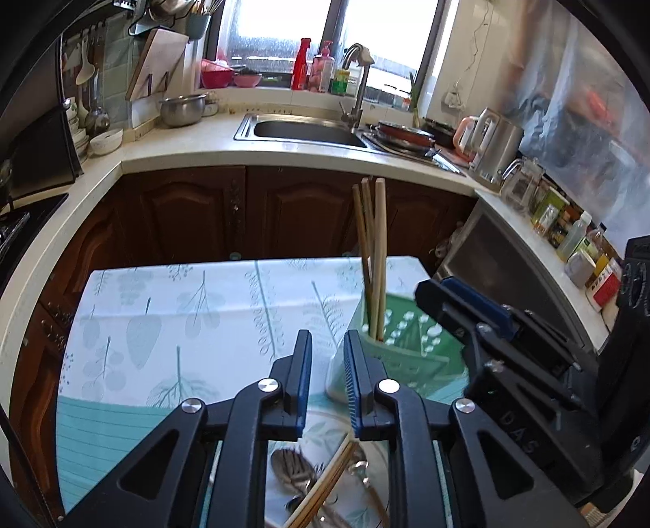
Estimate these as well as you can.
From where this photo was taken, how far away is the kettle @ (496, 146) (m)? 0.699
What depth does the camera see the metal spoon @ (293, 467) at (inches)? 8.0
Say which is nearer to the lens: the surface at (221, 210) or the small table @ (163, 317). small table @ (163, 317)
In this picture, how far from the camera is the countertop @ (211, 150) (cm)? 52.2
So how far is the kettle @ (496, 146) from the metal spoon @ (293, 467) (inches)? 42.8
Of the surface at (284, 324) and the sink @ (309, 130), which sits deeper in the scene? sink @ (309, 130)
